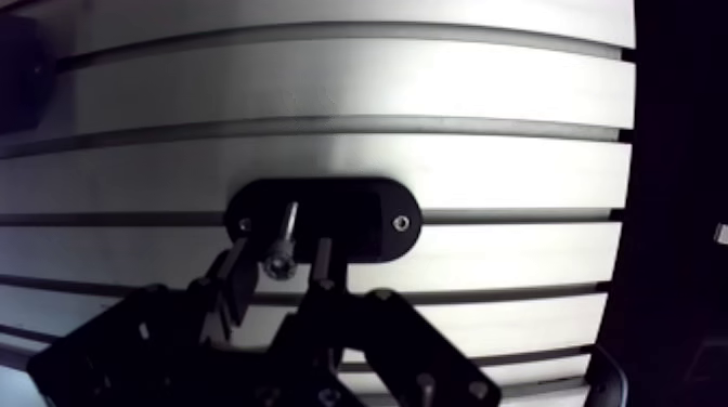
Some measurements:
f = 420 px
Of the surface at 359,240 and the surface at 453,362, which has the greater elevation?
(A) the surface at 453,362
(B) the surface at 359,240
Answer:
(A)
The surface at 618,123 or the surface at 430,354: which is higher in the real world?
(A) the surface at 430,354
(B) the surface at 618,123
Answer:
(A)
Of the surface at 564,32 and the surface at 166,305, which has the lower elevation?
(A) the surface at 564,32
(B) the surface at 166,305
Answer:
(A)
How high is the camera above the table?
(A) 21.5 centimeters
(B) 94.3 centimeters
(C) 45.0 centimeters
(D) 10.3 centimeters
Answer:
(A)
